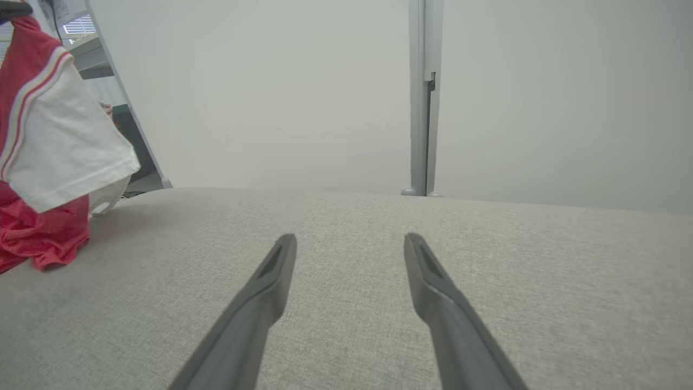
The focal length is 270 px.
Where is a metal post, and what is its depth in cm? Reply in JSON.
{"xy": [420, 97], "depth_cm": 58.6}
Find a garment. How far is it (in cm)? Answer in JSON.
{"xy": [54, 135], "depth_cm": 26.3}
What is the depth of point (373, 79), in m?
0.60
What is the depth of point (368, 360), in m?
0.16
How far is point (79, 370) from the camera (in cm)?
17.8
